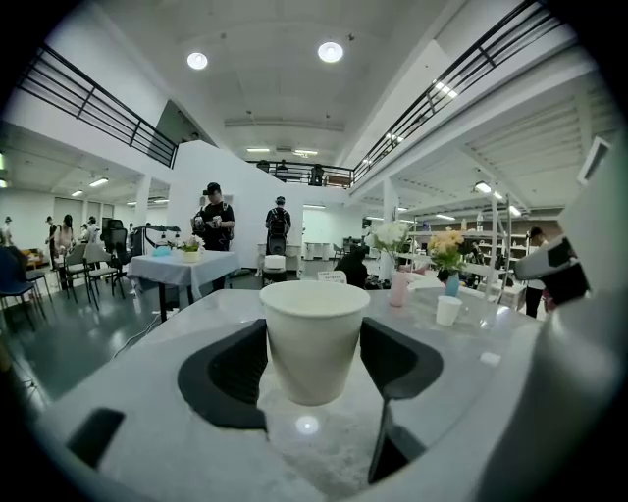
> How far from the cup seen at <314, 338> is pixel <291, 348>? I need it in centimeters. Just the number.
1.4
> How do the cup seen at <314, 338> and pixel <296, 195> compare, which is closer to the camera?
cup seen at <314, 338>
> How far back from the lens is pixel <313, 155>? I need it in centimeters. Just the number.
603.3
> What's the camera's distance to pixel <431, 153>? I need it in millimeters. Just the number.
1719
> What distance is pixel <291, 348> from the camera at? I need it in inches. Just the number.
2.6
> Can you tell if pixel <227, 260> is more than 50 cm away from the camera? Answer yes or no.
yes
